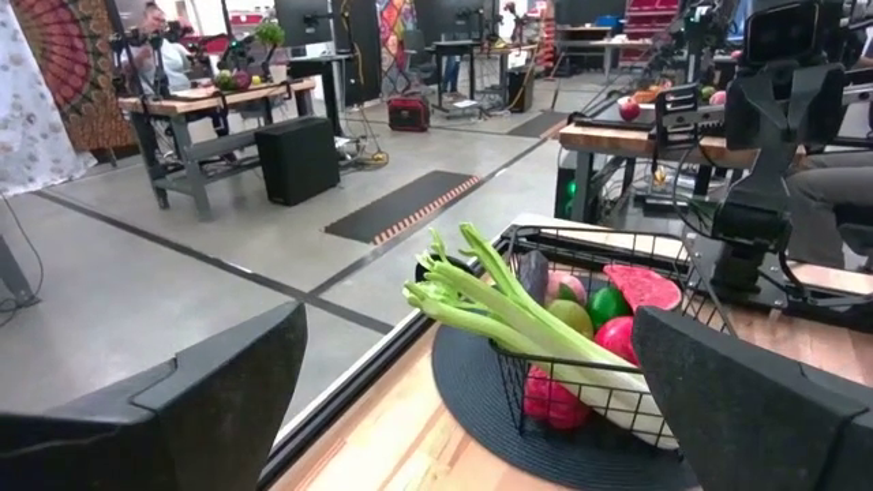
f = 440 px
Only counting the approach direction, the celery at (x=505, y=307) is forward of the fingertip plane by 0.254 meters.
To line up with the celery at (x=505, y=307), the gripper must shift right.
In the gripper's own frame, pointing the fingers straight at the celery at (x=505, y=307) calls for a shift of 0.047 meters right and 0.127 meters down.
